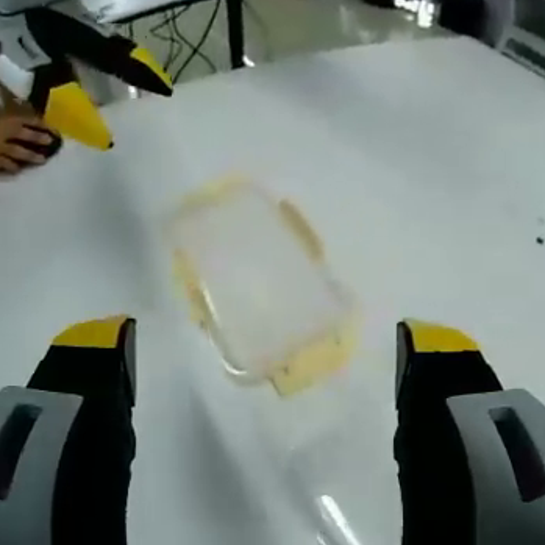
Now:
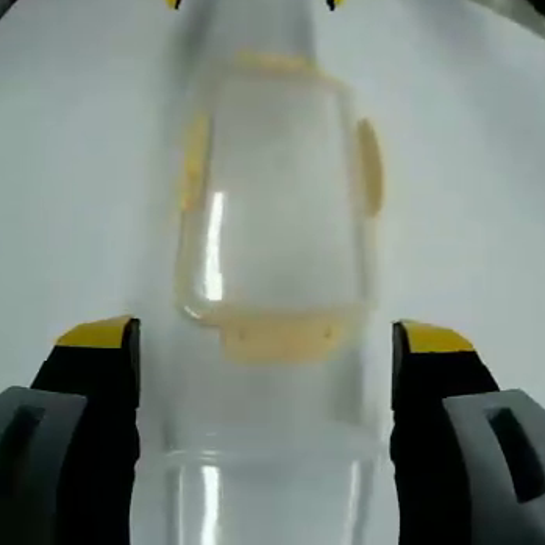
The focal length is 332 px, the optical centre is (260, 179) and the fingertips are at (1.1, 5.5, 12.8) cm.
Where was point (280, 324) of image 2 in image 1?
[304, 348]
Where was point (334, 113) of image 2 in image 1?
[262, 205]
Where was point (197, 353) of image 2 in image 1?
[264, 409]
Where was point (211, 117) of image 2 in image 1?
[181, 251]
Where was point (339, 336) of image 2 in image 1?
[347, 339]
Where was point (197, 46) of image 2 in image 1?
[139, 207]
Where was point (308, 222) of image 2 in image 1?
[282, 283]
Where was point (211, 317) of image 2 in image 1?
[255, 367]
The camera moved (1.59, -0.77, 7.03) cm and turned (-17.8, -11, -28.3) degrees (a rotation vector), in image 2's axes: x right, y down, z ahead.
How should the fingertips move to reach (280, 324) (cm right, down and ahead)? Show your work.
Same point in image 1: (304, 348)
Lens distortion: too large to triangulate
Estimated depth ~ 15.8 cm
Right of the camera ~ 1.1 cm
Down from the camera ~ 7.5 cm
From the fingertips = (right, down, depth) - fingertips = (1.1, 7.5, 15.8) - (1.1, 5.5, 12.8) = (0.0, 2.0, 3.0) cm
Between the fingers? no
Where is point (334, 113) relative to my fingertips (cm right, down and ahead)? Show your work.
Same point in image 1: (262, 205)
Lens distortion: small
Without the rotation = (262, 205) rotated by (17.8, 11, 28.3) degrees = (338, 118)
Parallax in y = 118 - 113 = 5 px, too small to triangulate
Estimated depth ~ 23.0 cm
Right of the camera ~ 5.3 cm
Down from the camera ~ -4.7 cm
From the fingertips = (right, down, depth) - fingertips = (5.3, -4.7, 23.0) - (1.1, 5.5, 12.8) = (4.2, -10.2, 10.2) cm
Between the fingers? no
